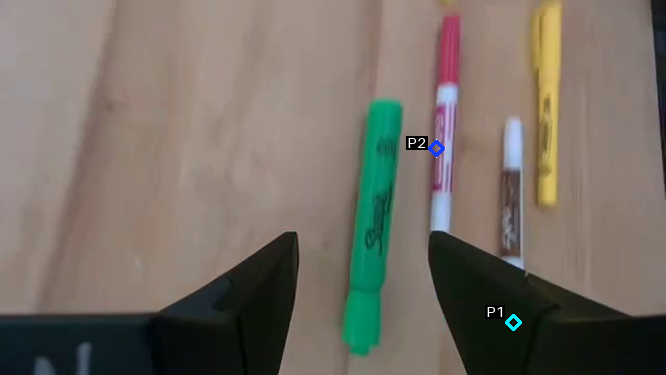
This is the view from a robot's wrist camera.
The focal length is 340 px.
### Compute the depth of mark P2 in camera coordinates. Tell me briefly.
The z-distance from the camera to mark P2 is 18.2 cm.

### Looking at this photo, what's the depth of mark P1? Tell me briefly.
The camera sees mark P1 at a depth of 6.4 cm.

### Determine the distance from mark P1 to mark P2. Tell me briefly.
The straight-line distance between mark P1 and mark P2 is 13.0 cm.

